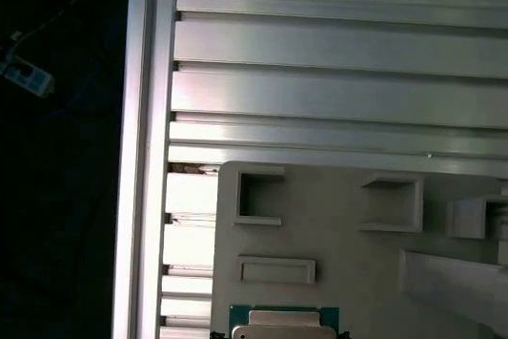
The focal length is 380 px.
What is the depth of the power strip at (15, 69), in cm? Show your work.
Physical size ≈ 7.5 cm
Endpoints: (9, 80), (21, 59)
Size in pixels = √((21 − 9)² + (80 − 59)²) = 24 px
Depth = focal length × physical size / size in pixels = 380 × 7.5 / 24 = 118.8 cm
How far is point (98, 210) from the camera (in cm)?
113.8
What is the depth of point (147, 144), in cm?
29.6
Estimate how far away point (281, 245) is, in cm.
28.7
